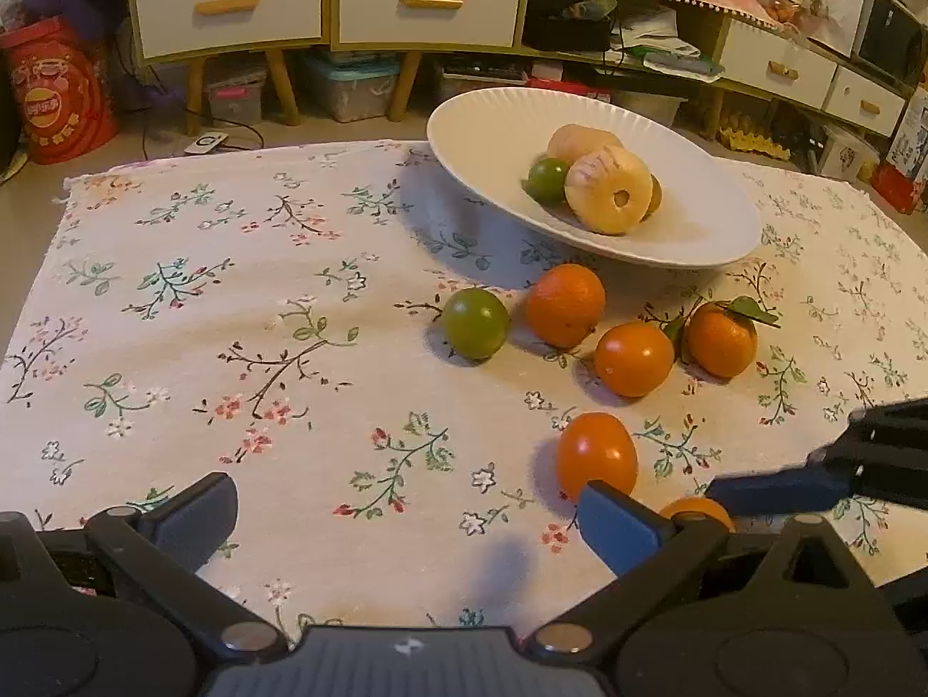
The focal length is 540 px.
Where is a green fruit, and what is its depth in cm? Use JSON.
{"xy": [474, 315], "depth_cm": 21.9}
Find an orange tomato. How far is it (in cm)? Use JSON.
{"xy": [593, 448], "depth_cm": 17.5}
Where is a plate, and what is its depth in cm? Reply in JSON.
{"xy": [489, 134], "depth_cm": 32.5}
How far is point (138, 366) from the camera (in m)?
0.209
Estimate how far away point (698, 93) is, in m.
1.144
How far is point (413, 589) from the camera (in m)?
0.162
